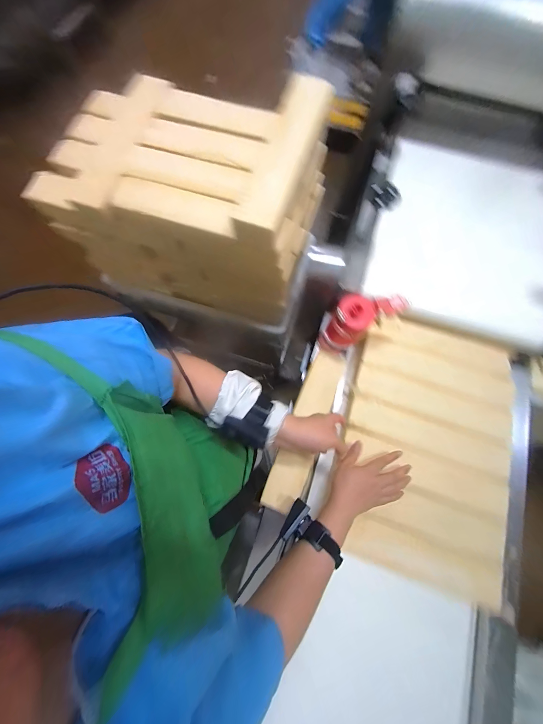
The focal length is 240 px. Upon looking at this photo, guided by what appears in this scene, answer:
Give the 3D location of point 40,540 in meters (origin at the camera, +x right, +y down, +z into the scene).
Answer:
(-0.148, 0.115, 0.157)

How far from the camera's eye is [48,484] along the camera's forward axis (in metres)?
0.171

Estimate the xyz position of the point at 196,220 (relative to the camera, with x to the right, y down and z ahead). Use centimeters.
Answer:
(-14.5, -27.1, 47.0)

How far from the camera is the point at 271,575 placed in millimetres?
421

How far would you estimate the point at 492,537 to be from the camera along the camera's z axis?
473 millimetres

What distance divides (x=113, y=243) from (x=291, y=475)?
27.29 inches

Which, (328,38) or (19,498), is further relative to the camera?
(328,38)

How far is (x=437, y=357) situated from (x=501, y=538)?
371mm

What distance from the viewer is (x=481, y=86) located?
1.894 ft

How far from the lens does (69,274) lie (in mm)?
1198

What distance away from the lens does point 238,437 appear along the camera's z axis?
1.143ft

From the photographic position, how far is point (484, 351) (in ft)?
1.874

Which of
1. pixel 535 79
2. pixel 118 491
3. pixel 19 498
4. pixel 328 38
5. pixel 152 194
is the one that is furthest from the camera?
pixel 328 38

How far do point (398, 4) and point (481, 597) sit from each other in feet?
3.932

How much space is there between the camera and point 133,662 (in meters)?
0.172

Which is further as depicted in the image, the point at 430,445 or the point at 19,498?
the point at 430,445

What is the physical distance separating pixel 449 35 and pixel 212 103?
0.530 meters

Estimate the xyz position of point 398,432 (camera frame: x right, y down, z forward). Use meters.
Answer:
(0.276, 0.153, 0.533)

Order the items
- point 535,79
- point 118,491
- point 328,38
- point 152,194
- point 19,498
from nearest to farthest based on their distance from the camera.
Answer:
point 19,498 → point 118,491 → point 152,194 → point 535,79 → point 328,38

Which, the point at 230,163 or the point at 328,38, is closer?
the point at 230,163

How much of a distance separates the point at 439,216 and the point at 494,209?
0.118 metres

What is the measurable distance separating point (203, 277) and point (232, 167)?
0.260m

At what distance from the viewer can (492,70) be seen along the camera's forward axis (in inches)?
21.65
